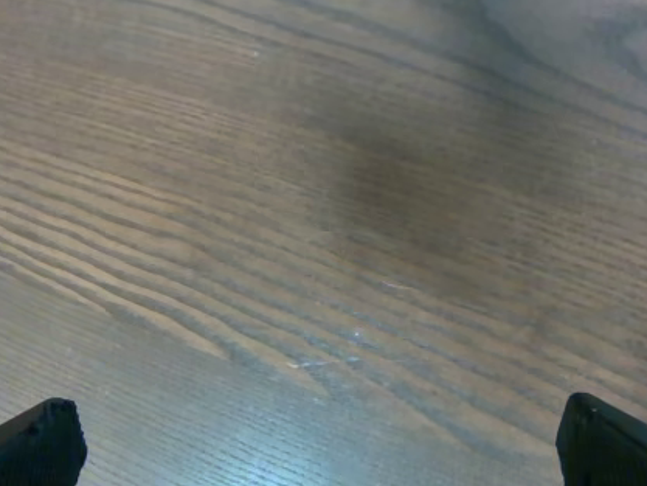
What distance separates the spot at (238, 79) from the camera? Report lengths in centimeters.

31.6 cm

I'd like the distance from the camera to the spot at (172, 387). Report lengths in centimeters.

28.0 cm

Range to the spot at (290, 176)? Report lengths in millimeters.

300 mm

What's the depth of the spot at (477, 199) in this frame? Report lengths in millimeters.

289 mm

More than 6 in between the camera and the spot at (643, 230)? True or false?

true

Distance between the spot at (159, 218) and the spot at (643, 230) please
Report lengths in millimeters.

275 mm

